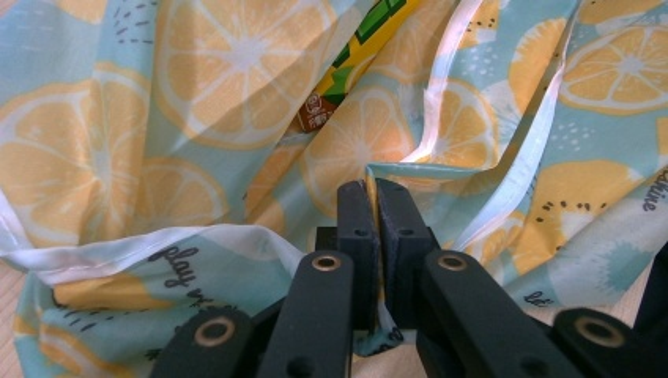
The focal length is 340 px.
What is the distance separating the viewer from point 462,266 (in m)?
0.071

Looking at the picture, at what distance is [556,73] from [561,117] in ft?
0.064

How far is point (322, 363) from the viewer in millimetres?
49

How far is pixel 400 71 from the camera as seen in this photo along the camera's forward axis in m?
0.141

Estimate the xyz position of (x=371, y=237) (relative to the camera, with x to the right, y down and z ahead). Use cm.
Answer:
(0.9, 1.1, 8.0)

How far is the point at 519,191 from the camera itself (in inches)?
4.90

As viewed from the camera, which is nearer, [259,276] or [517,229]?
[259,276]

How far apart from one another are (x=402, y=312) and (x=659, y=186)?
0.135m

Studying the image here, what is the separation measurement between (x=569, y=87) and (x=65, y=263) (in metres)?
0.204

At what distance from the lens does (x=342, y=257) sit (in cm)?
7.3

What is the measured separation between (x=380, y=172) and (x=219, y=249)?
0.191 feet

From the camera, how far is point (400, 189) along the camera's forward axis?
10.2cm

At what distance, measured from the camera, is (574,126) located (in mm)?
148

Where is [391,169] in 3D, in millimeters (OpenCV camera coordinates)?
(20, -7, 118)

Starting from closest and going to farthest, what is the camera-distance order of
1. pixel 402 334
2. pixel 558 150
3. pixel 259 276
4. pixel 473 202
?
pixel 402 334, pixel 259 276, pixel 473 202, pixel 558 150

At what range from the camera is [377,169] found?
11.8cm

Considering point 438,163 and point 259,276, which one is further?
point 438,163

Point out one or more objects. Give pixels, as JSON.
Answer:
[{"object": "yellow-and-green packet", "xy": [347, 65]}, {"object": "bag", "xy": [196, 95]}]
